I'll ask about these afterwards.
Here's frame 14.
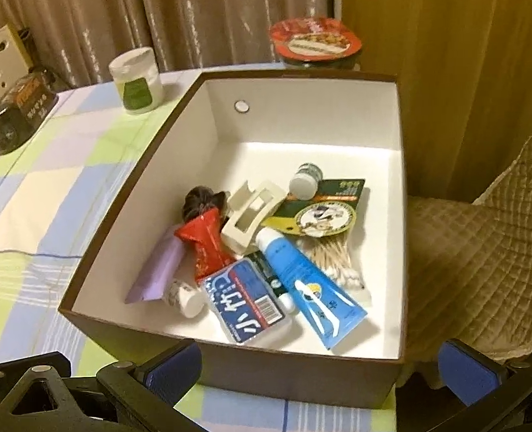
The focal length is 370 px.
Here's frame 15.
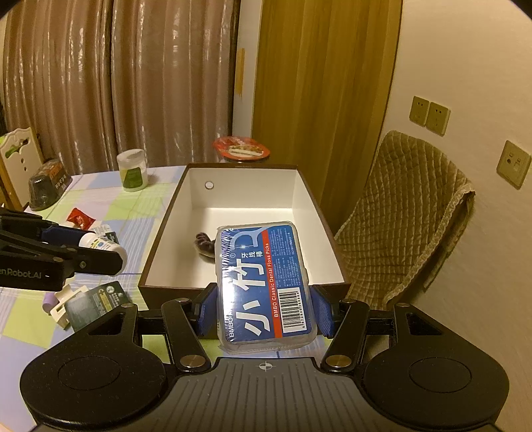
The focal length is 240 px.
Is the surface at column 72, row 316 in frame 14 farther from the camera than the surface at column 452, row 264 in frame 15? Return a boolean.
false

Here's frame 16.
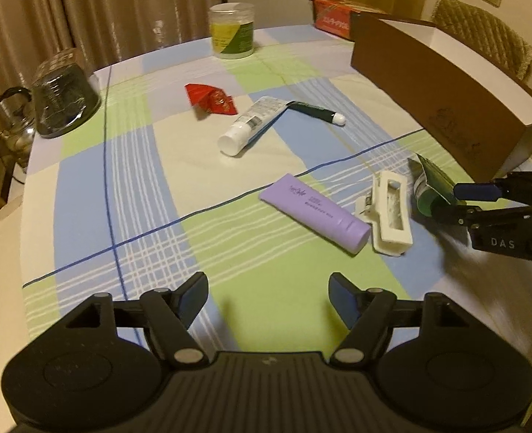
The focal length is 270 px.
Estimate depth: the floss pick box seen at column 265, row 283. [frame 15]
12.9 cm

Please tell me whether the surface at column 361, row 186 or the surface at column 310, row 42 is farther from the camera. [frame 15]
the surface at column 361, row 186

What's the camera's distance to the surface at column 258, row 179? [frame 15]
54.1 cm

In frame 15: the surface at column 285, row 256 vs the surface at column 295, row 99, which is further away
the surface at column 295, row 99

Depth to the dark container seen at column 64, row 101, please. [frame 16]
29.9 cm

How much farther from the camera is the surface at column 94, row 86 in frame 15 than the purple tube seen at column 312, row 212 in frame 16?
87.1 cm

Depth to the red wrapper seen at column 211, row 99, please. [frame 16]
33.1 cm

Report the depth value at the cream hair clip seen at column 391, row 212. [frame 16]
23.6 cm

